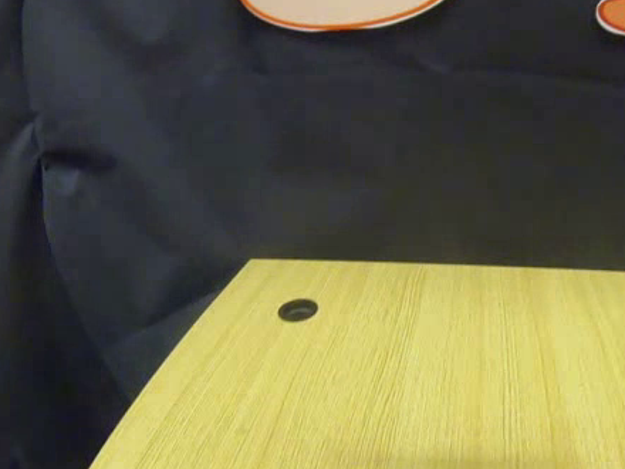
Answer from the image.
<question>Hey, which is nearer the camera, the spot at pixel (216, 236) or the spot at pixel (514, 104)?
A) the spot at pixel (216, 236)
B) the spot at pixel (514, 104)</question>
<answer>B) the spot at pixel (514, 104)</answer>
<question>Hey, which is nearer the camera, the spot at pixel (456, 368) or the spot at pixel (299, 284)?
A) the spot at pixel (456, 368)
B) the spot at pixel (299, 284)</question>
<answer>A) the spot at pixel (456, 368)</answer>
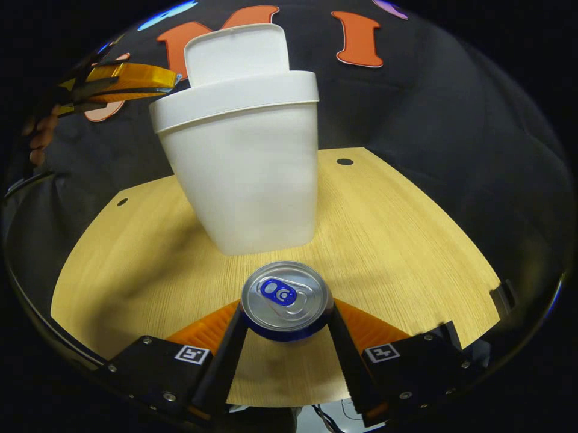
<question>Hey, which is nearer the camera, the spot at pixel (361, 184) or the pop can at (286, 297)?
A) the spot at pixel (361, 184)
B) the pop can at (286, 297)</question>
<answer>B) the pop can at (286, 297)</answer>
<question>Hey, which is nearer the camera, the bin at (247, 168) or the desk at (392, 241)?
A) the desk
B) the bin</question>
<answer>B) the bin</answer>
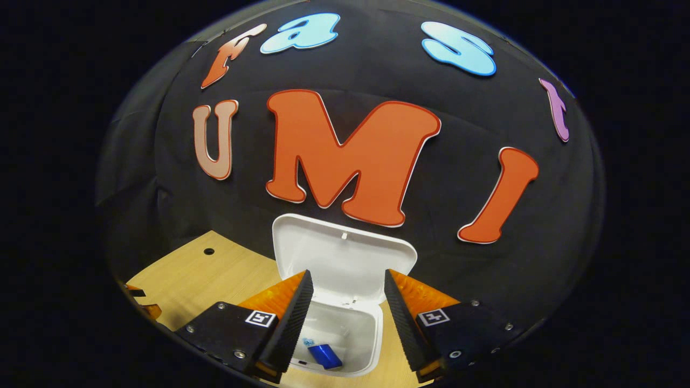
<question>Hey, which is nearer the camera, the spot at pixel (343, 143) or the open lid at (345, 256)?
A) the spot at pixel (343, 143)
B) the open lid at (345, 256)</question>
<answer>B) the open lid at (345, 256)</answer>
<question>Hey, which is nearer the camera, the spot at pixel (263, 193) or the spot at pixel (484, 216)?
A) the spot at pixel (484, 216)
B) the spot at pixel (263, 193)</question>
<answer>A) the spot at pixel (484, 216)</answer>
